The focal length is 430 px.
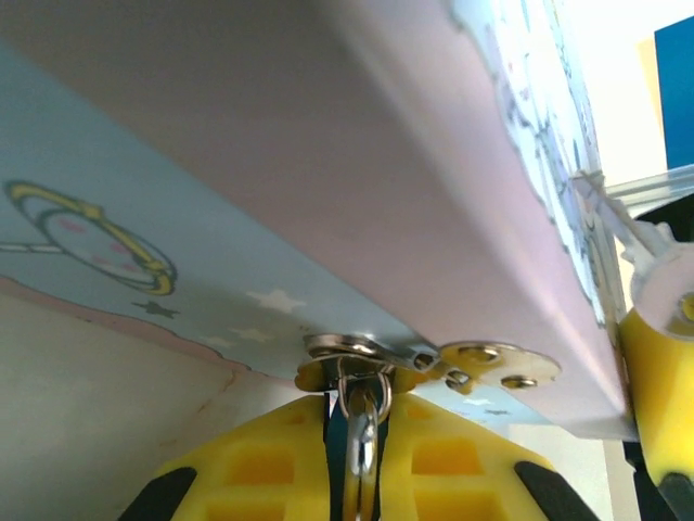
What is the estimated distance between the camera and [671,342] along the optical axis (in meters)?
0.071

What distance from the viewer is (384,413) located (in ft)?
0.229

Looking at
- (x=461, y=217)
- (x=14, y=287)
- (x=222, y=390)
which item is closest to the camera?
(x=461, y=217)

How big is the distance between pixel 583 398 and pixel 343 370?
0.043m

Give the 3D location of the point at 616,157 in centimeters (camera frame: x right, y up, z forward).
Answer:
(37.4, 14.1, 58.7)

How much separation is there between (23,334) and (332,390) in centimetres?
5.2

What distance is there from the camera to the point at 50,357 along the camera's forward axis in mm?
69

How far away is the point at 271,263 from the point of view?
0.048 metres

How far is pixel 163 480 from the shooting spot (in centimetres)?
6.0

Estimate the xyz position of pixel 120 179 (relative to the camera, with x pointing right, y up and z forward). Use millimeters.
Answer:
(-21, 7, 38)

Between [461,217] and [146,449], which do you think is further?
[146,449]

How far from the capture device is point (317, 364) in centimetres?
7.7

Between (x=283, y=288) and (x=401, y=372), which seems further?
(x=401, y=372)

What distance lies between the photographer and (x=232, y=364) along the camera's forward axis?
3.61 inches

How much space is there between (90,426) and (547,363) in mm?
75

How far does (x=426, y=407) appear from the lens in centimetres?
7.9

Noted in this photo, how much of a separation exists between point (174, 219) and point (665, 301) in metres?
0.075

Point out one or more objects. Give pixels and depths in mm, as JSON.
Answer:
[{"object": "hasp", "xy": [349, 350], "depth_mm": 65}, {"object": "padlock", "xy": [360, 437], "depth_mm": 67}]
